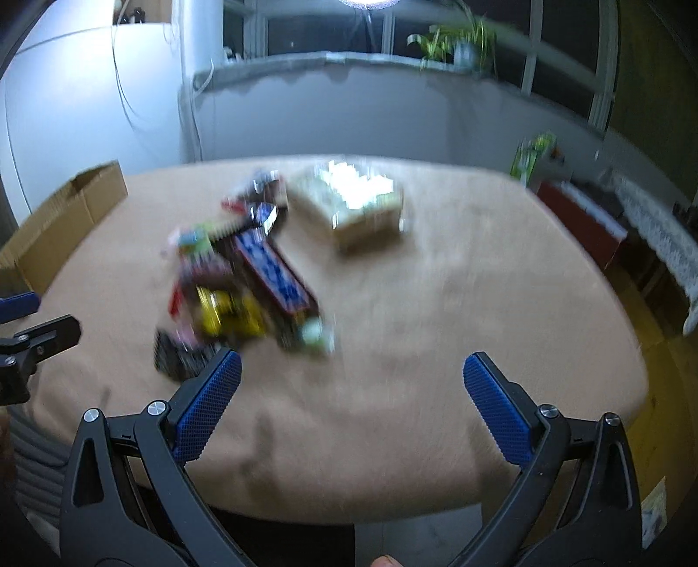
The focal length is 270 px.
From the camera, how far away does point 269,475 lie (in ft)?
0.33

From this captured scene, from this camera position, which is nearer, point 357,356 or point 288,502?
point 288,502

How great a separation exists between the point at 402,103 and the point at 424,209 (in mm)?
574

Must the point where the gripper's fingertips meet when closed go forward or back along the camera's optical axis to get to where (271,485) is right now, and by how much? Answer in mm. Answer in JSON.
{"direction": "back", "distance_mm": 33}

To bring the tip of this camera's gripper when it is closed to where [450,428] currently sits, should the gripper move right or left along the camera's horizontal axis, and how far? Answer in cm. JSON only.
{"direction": "right", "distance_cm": 5.3}

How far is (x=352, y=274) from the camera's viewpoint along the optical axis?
0.675 ft

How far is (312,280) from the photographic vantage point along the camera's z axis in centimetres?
20.0

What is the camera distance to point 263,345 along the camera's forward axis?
15.5cm

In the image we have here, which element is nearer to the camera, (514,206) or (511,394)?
(511,394)

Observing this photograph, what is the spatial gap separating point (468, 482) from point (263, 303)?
0.503 feet

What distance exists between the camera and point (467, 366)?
0.341 feet

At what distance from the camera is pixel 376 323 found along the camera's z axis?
0.17 m

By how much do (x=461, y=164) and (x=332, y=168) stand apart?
0.69 m

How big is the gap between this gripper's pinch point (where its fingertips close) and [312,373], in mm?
33

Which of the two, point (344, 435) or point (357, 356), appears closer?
point (344, 435)

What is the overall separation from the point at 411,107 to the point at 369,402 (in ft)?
2.62

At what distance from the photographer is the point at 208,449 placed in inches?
4.10

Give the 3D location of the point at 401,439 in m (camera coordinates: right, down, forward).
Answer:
(0.026, 0.084, 0.118)

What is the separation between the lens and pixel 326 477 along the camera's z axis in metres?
0.10

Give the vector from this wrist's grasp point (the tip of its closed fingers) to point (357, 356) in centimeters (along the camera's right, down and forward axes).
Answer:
(0.3, 1.2, 2.5)

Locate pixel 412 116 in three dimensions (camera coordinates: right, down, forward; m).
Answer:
(0.185, -0.474, 0.690)

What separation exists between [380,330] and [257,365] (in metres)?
0.08

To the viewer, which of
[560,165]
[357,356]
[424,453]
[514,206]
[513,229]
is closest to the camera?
[424,453]

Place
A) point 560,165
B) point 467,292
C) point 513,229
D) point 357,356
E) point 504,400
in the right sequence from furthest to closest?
point 560,165 → point 513,229 → point 467,292 → point 357,356 → point 504,400

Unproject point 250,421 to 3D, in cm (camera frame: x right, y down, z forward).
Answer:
(-5.2, 7.7, 12.0)

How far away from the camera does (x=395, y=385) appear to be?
0.462 ft

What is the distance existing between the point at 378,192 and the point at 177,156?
0.78 m
